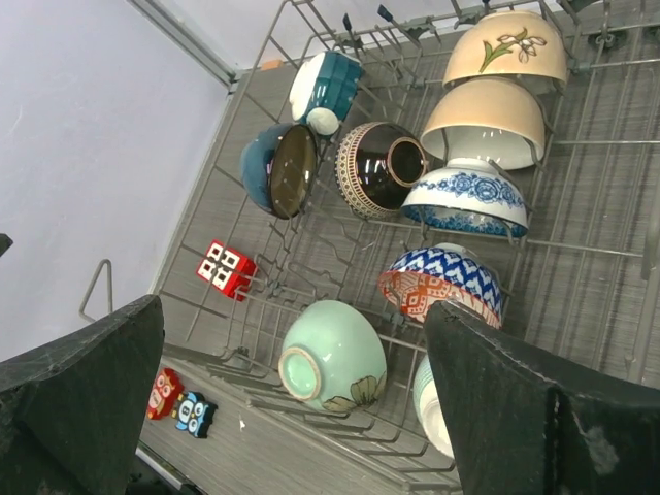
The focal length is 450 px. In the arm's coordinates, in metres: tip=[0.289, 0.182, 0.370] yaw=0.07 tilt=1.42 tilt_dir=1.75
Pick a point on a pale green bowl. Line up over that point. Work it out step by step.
Pale green bowl: at (333, 360)
Going straight down, the gripper lands at: (525, 429)
Gap right in the picture ≈ -0.131 m
Gap up in the picture ≈ 0.059 m
Picture right, in the arm's axes = (cos(yaw), sin(yaw)) = (cos(0.07), sin(0.07)) = (0.998, 0.070)
Picture up, in the arm's axes = (-sin(yaw), cos(yaw)) = (-0.070, 0.998)
Move = gap right × picture right + gap up × picture up = -0.131 × (0.998, 0.070) + 0.059 × (-0.070, 0.998) = (-0.135, 0.050) m
Goal = tip + move = (0.289, 0.182) + (-0.135, 0.050) = (0.154, 0.232) m
Distance to move = √((-0.135)² + 0.050²) = 0.144 m
Lined up before moving (within 0.02 m)? 0.144 ≥ 0.02, so no
